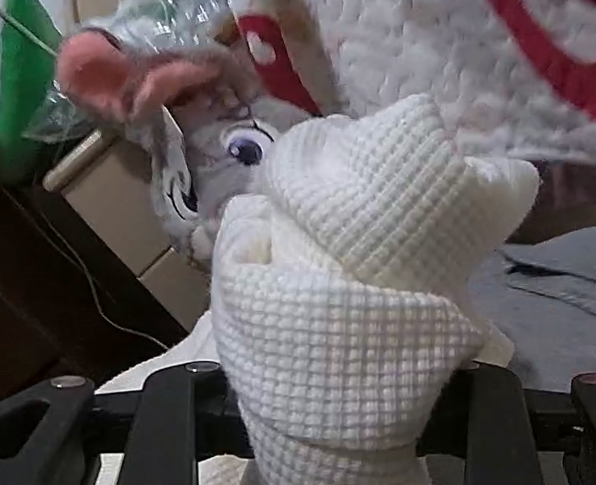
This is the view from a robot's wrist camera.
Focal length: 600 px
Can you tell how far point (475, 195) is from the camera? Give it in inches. Approx. 3.6 in.
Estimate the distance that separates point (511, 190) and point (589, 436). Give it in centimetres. Approx. 4.2 cm.
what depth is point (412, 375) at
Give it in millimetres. Approx. 92 mm.
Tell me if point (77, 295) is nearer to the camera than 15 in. No.
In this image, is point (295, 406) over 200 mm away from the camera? No.
